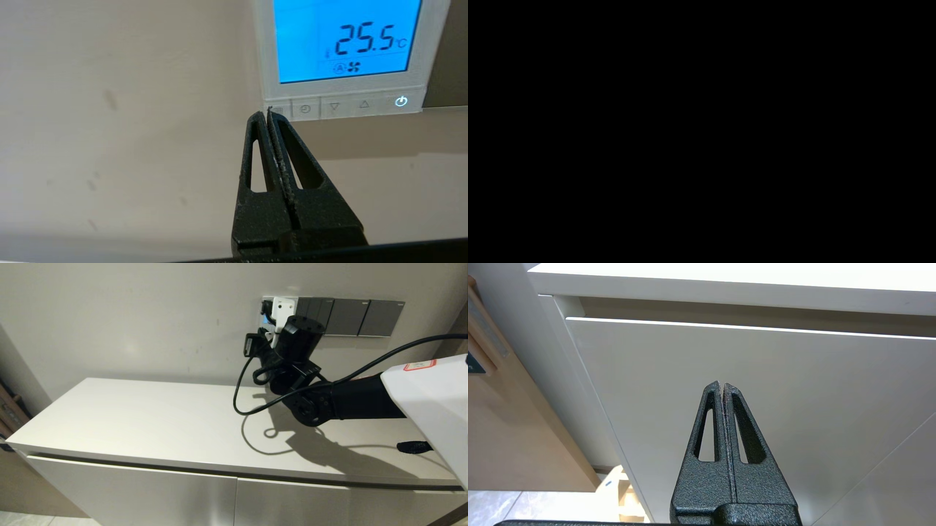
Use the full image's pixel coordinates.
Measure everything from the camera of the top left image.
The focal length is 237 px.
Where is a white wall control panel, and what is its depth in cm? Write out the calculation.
Location: (343, 87)
Endpoints: (260, 60), (434, 60)
Size in pixels = 434 − 260 = 174 px
Physical size ≈ 8.1 cm
Distance = focal length × physical size / size in pixels = 237 × 8.1 / 174 = 11.0 cm
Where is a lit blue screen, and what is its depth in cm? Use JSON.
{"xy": [310, 47], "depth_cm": 11.4}
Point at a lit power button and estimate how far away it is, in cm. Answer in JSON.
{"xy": [401, 101], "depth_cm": 11.9}
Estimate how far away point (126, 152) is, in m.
0.190
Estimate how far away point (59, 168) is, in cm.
21.2
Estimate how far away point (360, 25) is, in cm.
10.6
